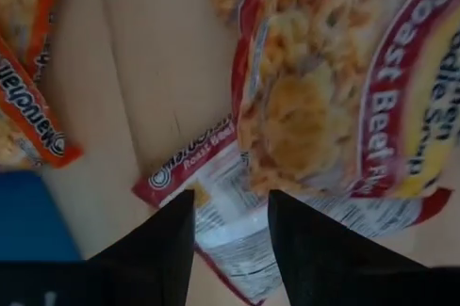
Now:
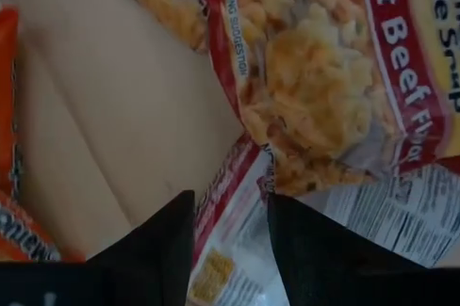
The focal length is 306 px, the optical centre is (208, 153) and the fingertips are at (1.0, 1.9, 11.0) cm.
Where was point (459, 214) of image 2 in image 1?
[392, 218]
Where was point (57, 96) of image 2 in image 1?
[98, 5]
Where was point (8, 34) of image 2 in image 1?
out of view
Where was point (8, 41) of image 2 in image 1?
out of view
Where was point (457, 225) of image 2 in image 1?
[386, 226]
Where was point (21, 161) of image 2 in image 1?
[47, 49]
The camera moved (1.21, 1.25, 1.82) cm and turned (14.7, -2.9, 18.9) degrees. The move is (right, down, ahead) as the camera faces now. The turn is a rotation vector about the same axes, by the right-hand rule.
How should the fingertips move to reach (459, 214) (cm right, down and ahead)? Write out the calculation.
Match in image 1: (392, 218)
Lens distortion: small
Without the rotation = (392, 218) rotated by (-14.7, 2.9, -18.9) degrees = (453, 233)
Shift in y = 233 − 214 = 19 px
Pixels from centre = 233 − 153 = 80 px
Depth = (focal length × move down − pixels from centre × move ahead) ÷ shift = (306 × 1.25 − 80 × 1.82) ÷ 19 = (382.5 − 145.6) ÷ 19 = 236.9 ÷ 19 = 12.5 cm
Right of the camera = (x − centre x) × depth ÷ focal length = (459 − 208) × 12.5 ÷ 306 = 10.3 cm
Down from the camera = (y − centre y) × depth ÷ focal length = (214 − 153) × 12.5 ÷ 306 = 2.5 cm
From the fingertips = (right, down, depth) − fingertips = (10.3, 2.5, 12.5) − (1.0, 1.9, 11.0) = (9.3, 0.6, 1.5) cm
Is that point where the fingertips would close? no
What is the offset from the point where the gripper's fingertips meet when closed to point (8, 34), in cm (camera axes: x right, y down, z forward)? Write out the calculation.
Match in image 1: out of view, so can't triangulate
Depth ≈ 13.6 cm
Right of the camera ≈ -9.1 cm
Down from the camera ≈ -5.4 cm
From the fingertips = (right, down, depth) − fingertips = (-9.1, -5.4, 13.6) − (1.0, 1.9, 11.0) = (-10.1, -7.3, 2.6) cm
Is that point where the fingertips would close? no
